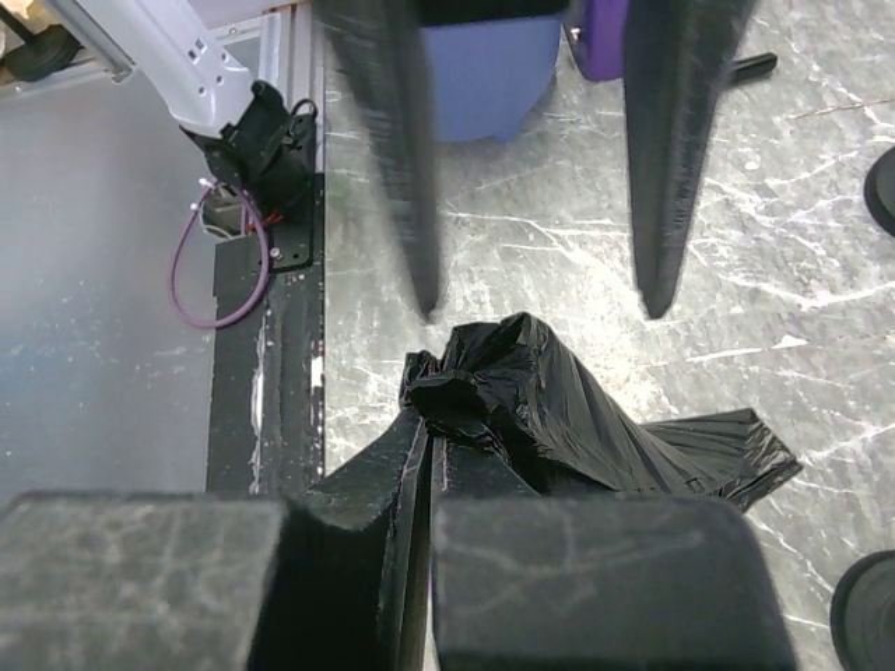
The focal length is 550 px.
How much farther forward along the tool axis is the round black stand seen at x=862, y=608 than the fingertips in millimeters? about 16 mm
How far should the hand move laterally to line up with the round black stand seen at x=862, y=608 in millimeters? right: 286 mm
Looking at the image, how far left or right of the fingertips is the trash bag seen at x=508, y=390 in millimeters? right: 18 mm
